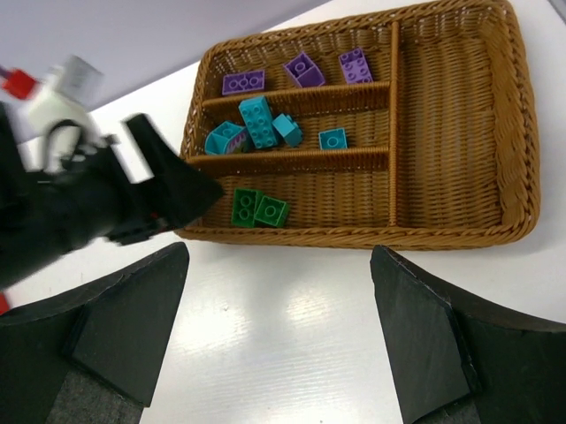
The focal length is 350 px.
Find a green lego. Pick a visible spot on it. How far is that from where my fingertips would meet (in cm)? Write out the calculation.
Where the fingertips would meet: pixel (277, 253), depth: about 14.9 cm
Green lego: pixel (246, 198), depth: about 43.5 cm
Ahead = object depth - fingertip depth = 43.5 - 14.9 = 28.6 cm
Right of the fingertips: about -5.0 cm
Down from the fingertips: about -3.3 cm
Total distance = sqrt(ahead^2 + right^2 + down^2) = sqrt(28.6^2 + (-5.0)^2 + (-3.3)^2) = 29.2 cm
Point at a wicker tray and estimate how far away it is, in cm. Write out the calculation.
Position in the image: (437, 170)
Edges: (187, 124), (536, 124)
Span in pixels = 536 - 187 = 349 px
Physical span: about 40.1 cm
Distance = focal length * physical span / span in pixels = 350 * 40.1 / 349 = 40.2 cm
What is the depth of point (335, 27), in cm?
44.9
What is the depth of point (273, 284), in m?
0.42
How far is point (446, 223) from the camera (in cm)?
37.5
